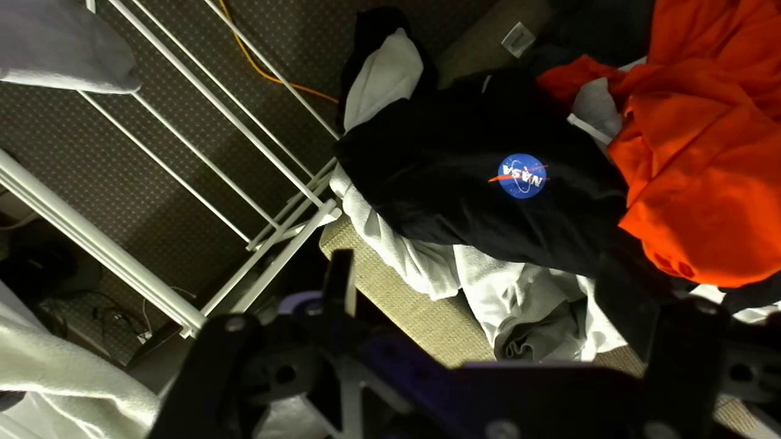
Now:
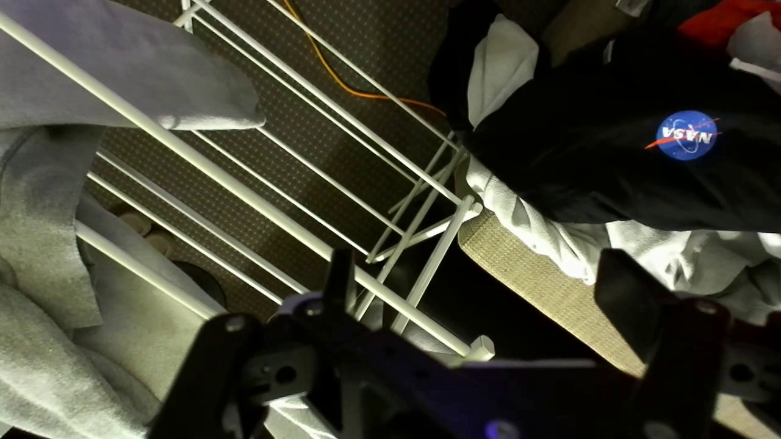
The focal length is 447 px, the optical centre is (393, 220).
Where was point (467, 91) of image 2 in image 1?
[347, 96]
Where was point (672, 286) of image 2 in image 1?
[509, 310]
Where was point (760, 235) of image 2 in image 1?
[576, 276]
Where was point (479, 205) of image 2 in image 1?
[339, 210]
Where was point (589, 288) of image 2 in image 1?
[435, 303]
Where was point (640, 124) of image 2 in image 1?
[486, 158]
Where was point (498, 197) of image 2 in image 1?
[354, 206]
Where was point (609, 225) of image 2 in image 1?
[455, 247]
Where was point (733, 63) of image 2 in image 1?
[570, 118]
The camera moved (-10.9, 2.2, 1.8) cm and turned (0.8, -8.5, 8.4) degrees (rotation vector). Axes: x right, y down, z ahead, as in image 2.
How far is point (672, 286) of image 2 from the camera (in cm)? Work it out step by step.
Same point in image 1: (509, 310)
Lens distortion: small
Without the rotation = (509, 310) rotated by (-0.8, 8.5, -8.4) degrees = (597, 298)
Disparity in x = 597 - 672 = -75 px
Pixels from centre = 597 - 393 = 204 px
Depth = (focal length * move right - pixels from centre * move ahead) / disparity = (447 * (-10.9) - 204 * 1.8) / (-75) = (-4872.3 - 367.2) / (-75) = -5239.5 / (-75) = 69.9 cm
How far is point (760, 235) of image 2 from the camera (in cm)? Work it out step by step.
Same point in image 1: (576, 276)
Lens distortion: small
Without the rotation = (576, 276) rotated by (-0.8, 8.5, -8.4) degrees = (667, 252)
Disparity in x = 667 - 760 = -93 px
Pixels from centre = 667 - 393 = 274 px
Depth = (focal length * move right - pixels from centre * move ahead) / disparity = (447 * (-10.9) - 274 * 1.8) / (-93) = (-4872.3 - 493.2) / (-93) = -5365.5 / (-93) = 57.7 cm
